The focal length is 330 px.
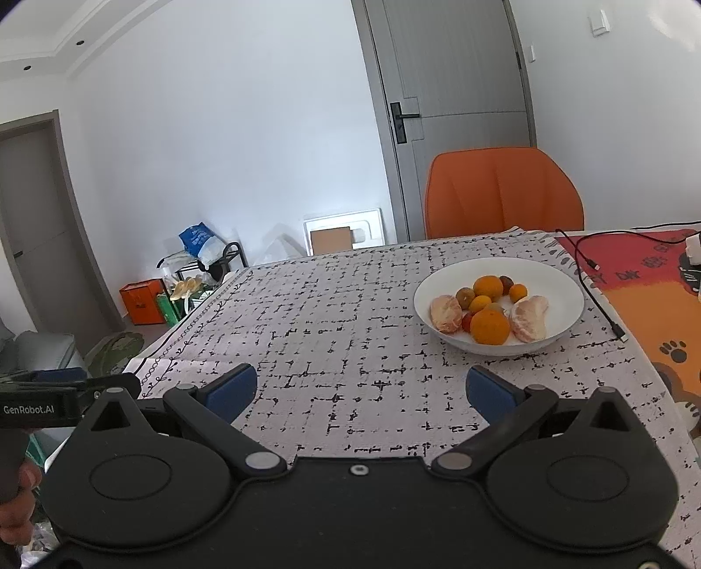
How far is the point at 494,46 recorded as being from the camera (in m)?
1.331

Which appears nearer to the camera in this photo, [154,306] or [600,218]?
[600,218]

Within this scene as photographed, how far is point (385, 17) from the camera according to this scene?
133.8 centimetres

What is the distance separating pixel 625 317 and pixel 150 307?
109.35 inches

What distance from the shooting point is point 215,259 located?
6.375 feet

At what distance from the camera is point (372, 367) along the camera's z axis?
0.350m

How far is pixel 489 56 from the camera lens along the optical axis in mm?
1366

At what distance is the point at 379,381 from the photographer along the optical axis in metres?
0.329

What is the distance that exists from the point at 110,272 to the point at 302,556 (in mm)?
3104

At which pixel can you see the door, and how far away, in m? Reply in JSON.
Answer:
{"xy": [460, 88], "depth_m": 1.485}

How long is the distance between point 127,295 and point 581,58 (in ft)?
10.819

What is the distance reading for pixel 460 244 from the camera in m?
0.610

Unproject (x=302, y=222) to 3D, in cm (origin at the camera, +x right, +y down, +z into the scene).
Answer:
(-35.7, -40.7, 196.5)

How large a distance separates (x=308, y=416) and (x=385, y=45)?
1.846 m

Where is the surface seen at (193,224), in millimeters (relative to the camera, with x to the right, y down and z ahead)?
(-1172, -450, 2059)

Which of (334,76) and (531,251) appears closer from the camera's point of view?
(531,251)

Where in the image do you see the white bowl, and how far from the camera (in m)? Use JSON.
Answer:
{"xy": [565, 285], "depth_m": 0.354}

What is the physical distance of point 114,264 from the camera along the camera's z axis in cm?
228.0

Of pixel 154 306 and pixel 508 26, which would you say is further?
pixel 154 306
